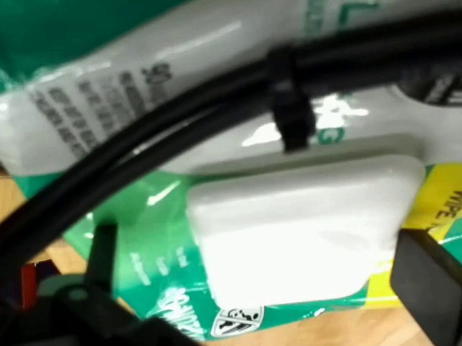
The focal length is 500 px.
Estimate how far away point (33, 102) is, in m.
0.10
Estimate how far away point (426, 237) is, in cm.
15.0
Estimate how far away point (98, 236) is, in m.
0.15
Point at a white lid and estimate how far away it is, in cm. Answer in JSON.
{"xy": [303, 230], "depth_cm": 14.3}
